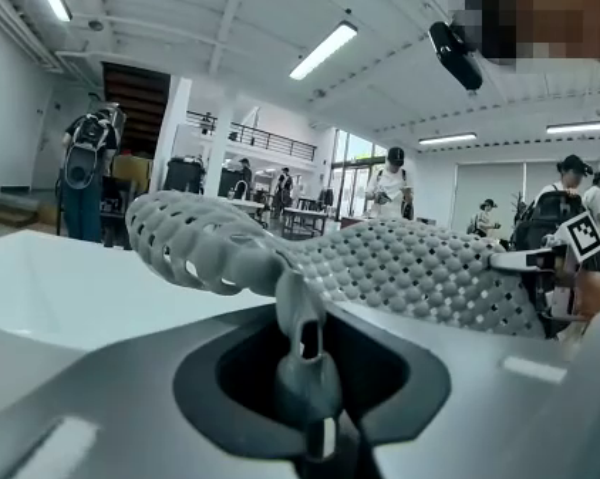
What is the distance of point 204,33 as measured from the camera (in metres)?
2.054

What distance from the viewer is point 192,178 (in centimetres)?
338.7

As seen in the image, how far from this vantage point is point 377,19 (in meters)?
1.988

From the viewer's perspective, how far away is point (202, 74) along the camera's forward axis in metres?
2.627

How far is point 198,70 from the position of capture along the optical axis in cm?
257.3

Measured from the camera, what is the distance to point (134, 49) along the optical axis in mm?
1991

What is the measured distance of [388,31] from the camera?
7.035 ft

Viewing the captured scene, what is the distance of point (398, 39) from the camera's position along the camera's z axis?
7.235ft

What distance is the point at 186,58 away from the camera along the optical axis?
2.413m
